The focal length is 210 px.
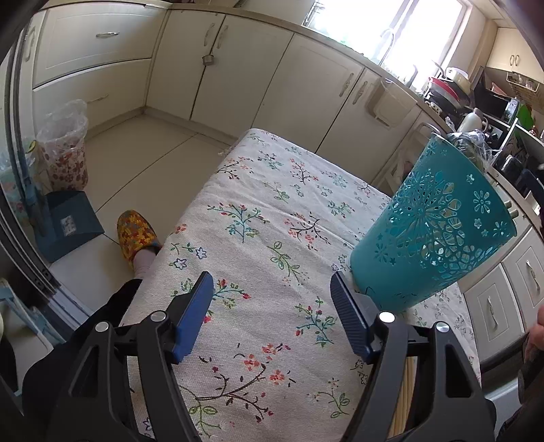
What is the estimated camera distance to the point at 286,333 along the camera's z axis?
132 mm

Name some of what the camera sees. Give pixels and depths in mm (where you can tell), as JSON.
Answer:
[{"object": "blue dustpan", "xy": [68, 224]}, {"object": "teal perforated utensil holder", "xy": [432, 235], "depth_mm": 125}, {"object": "yellow slipper", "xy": [136, 235], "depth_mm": 466}, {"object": "lined bin", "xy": [65, 150]}, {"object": "floral tablecloth", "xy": [265, 238], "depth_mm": 187}]

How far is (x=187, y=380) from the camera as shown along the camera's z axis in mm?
84

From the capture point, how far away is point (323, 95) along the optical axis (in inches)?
33.60

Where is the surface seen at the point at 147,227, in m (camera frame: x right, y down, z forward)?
(-0.330, 0.019, 0.494)

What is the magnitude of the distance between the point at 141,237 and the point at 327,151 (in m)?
0.949

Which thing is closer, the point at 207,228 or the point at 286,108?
the point at 207,228

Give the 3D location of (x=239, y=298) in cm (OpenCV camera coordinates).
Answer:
(-2.2, 5.4, 13.7)

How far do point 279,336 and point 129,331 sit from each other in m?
0.098

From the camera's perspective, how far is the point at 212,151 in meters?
1.053

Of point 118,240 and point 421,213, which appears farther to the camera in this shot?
point 118,240

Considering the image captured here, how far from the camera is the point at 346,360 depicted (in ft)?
0.426

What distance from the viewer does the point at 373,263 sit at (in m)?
0.181

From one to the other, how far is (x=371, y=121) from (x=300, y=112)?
1.204 ft

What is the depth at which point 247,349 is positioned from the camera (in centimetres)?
11.3

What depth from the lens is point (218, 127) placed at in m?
1.070

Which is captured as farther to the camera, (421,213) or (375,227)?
(375,227)

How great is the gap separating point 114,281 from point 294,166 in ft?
1.804
